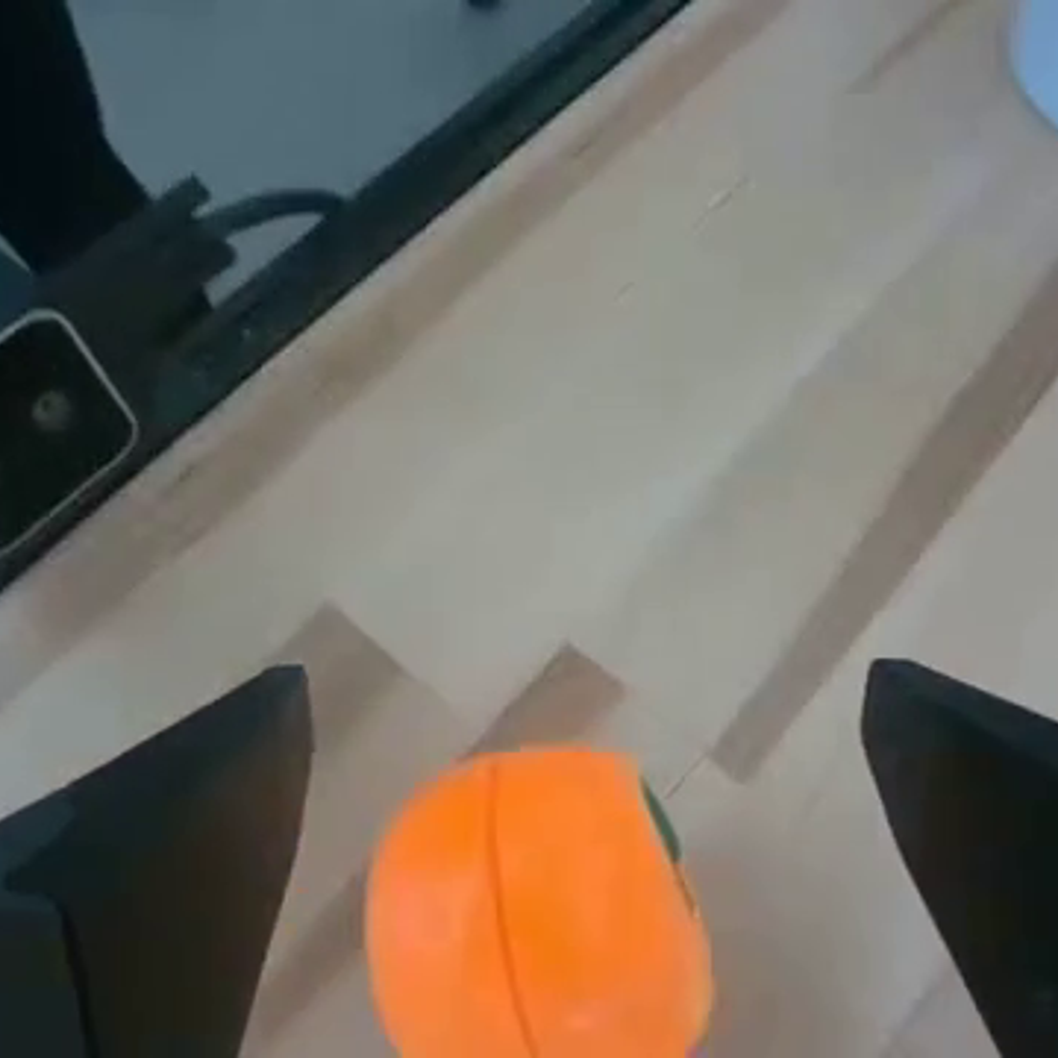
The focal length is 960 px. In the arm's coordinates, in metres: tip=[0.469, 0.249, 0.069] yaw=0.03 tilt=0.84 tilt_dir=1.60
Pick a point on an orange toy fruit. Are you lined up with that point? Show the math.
Orange toy fruit: pixel (533, 894)
Spot straight below the gripper: (574, 779)
Gap right in the picture ≈ -0.007 m
Gap up in the picture ≈ -0.018 m
Picture right, in the arm's axes = (cos(yaw), sin(yaw)) = (cos(0.03), sin(0.03)) = (1.000, 0.030)
Picture up, in the arm's axes = (-sin(yaw), cos(yaw)) = (-0.030, 1.000)
Move = gap right * picture right + gap up * picture up = -0.007 * (1.000, 0.030) + (-0.018) * (-0.030, 1.000) = (-0.006, -0.018) m
Goal = tip + move = (0.469, 0.249) + (-0.006, -0.018) = (0.463, 0.231) m
Distance to move = sqrt((-0.006)^2 + (-0.018)^2) = 0.019 m
Lined up (within 0.02 m)? 0.019 < 0.02, so yes
